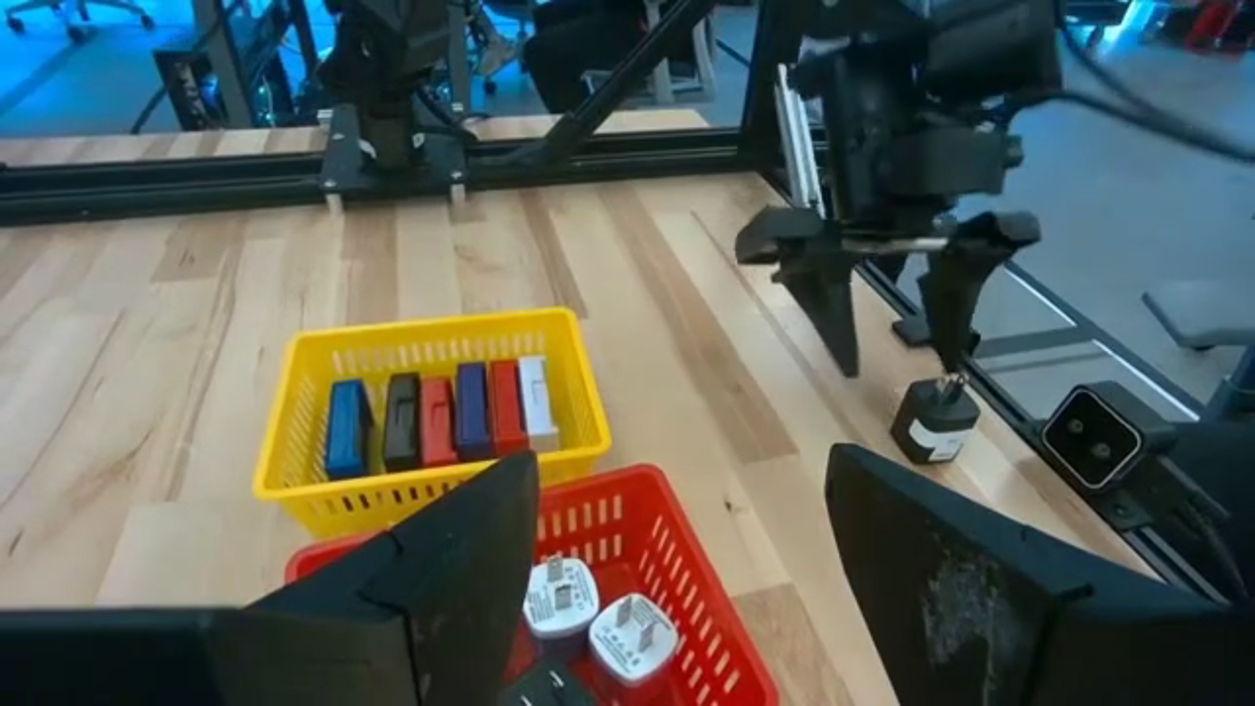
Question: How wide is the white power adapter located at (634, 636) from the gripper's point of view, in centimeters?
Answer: Just about 3.1 centimeters.

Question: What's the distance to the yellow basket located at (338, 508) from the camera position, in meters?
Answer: I'd say 0.275 meters.

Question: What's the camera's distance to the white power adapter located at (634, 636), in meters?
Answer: 0.244 meters from the camera.

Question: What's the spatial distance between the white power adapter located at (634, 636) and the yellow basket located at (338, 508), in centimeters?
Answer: About 13.9 centimeters.

